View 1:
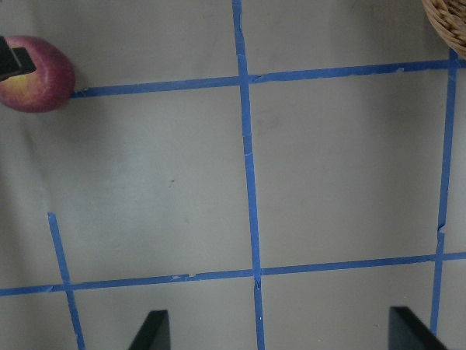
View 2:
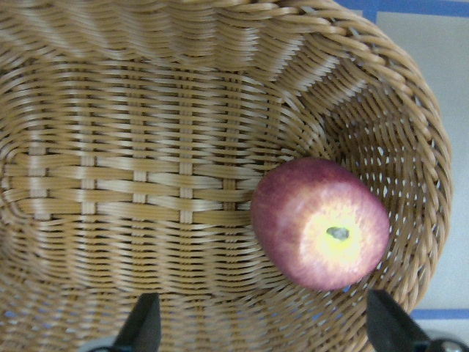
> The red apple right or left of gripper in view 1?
Left
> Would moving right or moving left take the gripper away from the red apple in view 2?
Left
